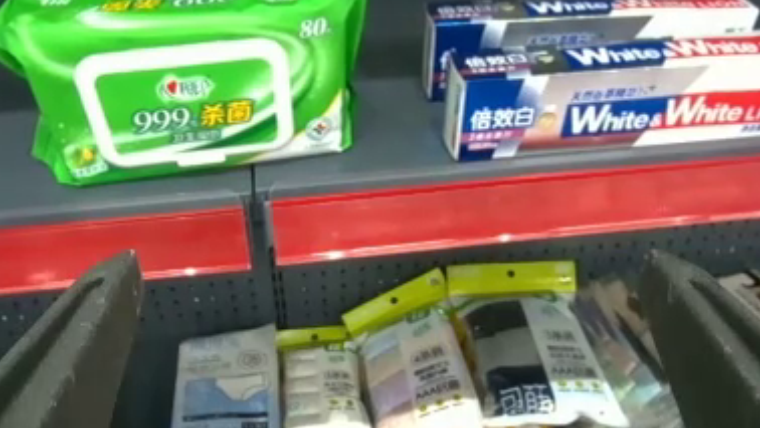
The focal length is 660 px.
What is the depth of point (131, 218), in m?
0.404
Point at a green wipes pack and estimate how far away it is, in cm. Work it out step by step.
Position in the image: (187, 69)
Edge pixels: (32, 90), (354, 57)
Apparent size = sqrt((354 - 32)^2 + (90 - 57)^2) = 324 px
Physical size: about 18.7 cm
Distance from the camera = focal length * physical size / apparent size = 660 * 18.7 / 324 = 38.1 cm
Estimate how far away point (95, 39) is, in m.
0.354
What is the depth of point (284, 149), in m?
0.432
